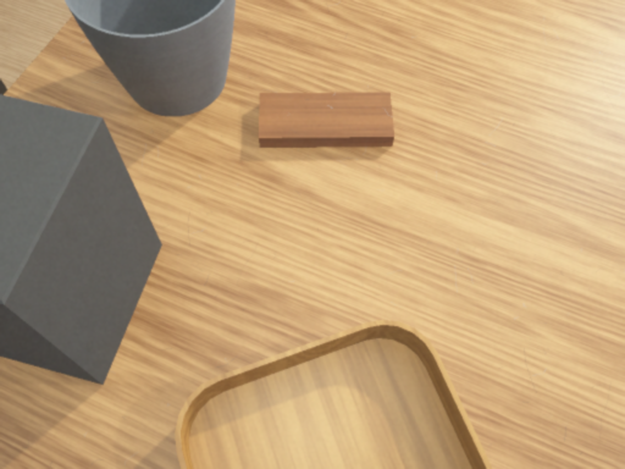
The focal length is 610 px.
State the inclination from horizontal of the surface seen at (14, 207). ~0°.
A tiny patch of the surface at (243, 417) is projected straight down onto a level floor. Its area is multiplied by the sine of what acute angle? ~90°.
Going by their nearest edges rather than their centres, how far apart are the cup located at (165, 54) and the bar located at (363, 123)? ~0.7 in.
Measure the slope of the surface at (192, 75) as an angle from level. ~79°.
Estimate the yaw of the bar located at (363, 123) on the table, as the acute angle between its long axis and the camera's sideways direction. ~1°.
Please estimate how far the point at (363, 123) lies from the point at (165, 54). ~3.7 in.
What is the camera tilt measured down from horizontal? ~63°.
